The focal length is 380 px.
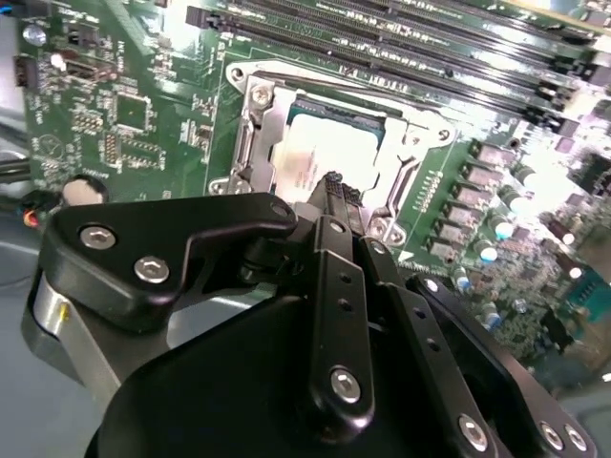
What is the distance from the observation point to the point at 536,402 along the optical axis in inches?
3.32

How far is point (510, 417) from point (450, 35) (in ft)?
0.440

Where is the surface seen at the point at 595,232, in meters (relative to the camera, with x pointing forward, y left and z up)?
(0.185, -0.144, -0.003)

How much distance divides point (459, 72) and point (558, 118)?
0.042 metres

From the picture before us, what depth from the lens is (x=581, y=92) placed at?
140 mm

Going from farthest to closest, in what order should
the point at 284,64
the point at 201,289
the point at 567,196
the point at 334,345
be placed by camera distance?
the point at 567,196 > the point at 284,64 > the point at 201,289 > the point at 334,345

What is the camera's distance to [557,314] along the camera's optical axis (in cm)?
20.6

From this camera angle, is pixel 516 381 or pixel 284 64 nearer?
pixel 516 381

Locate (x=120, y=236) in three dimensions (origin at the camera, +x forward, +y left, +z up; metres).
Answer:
(0.075, 0.036, -0.002)

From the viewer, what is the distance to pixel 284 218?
0.112 meters

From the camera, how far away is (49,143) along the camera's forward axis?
0.185 meters

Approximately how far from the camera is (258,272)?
0.108 metres

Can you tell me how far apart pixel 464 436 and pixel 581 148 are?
159 mm

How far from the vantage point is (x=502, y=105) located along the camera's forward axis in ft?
0.520

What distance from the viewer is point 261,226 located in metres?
0.102

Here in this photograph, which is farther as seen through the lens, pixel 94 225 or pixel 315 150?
pixel 315 150

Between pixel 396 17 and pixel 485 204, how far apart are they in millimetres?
95

